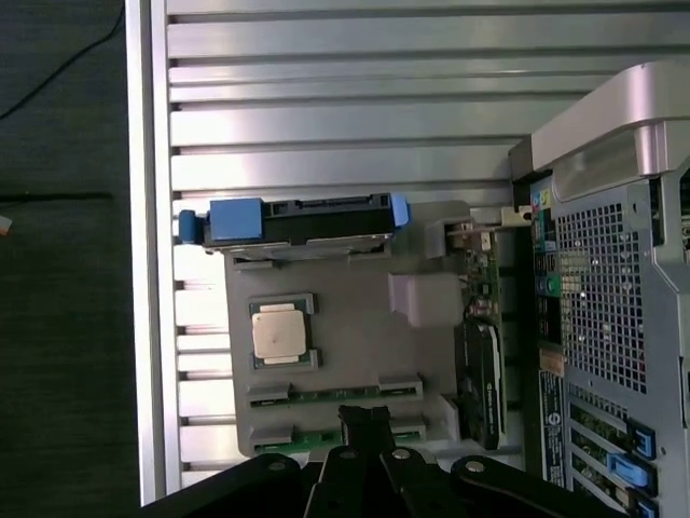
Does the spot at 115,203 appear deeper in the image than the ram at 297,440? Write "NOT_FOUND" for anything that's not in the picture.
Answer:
Yes
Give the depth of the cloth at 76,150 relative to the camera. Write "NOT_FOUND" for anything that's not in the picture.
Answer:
NOT_FOUND
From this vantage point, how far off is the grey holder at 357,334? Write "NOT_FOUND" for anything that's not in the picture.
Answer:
About 14.5 inches
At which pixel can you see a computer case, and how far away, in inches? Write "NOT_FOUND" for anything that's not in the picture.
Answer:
613,271, 10.2 inches
